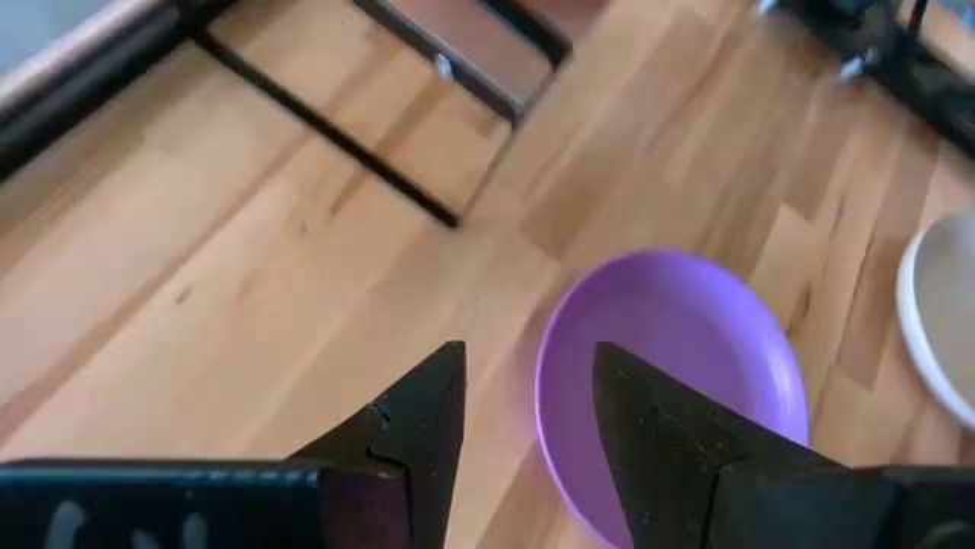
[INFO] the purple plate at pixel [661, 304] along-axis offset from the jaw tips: 0.226 meters
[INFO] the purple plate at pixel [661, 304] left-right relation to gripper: right
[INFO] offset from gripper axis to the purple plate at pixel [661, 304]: 0.110 meters right and 0.081 meters down
